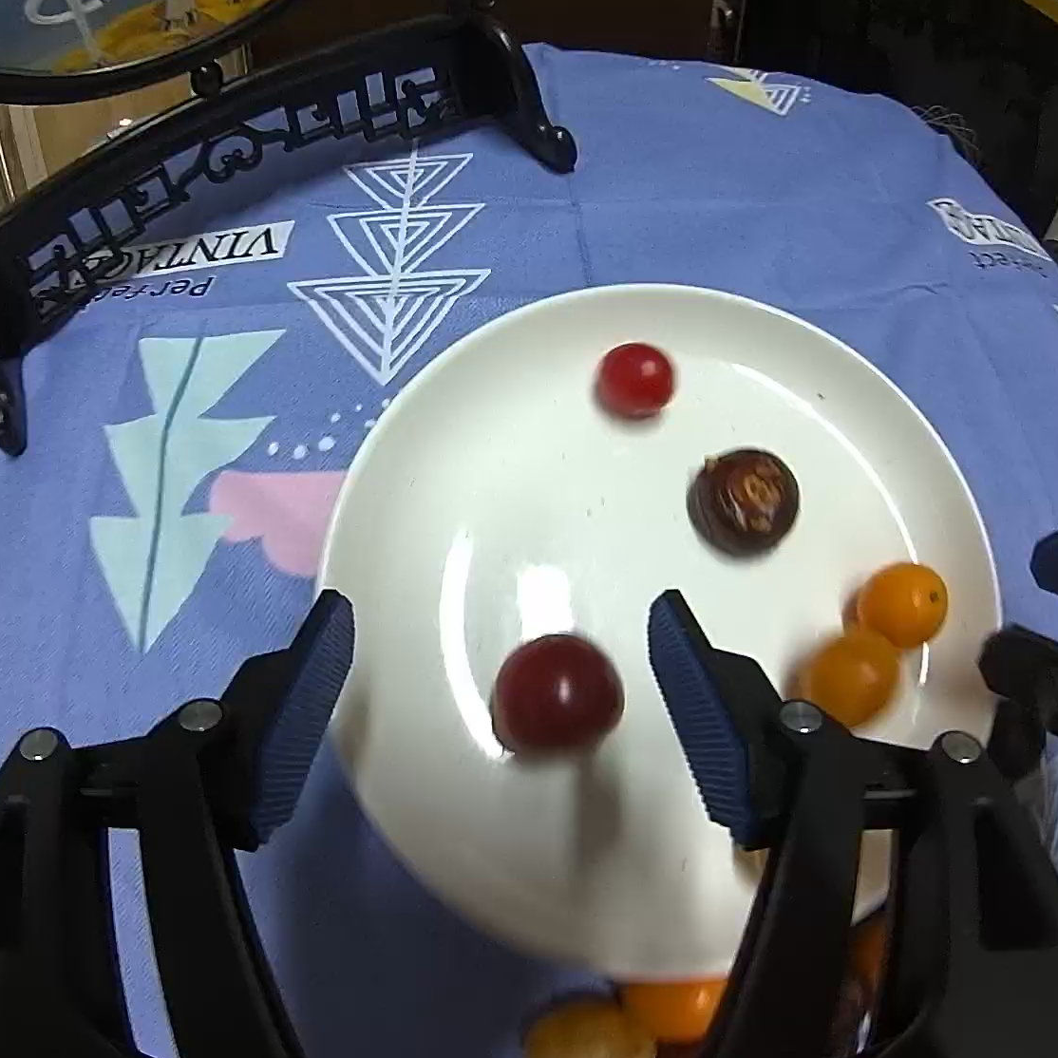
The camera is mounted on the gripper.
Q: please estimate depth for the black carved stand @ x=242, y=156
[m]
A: Roughly 0.29 m
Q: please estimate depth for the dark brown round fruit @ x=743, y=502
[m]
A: Roughly 0.19 m
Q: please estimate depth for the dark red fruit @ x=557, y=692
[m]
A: Roughly 0.15 m
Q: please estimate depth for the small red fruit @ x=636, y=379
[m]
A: Roughly 0.21 m
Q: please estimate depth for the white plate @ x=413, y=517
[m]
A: Roughly 0.20 m
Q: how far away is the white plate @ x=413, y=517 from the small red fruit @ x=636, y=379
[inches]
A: Roughly 4 in
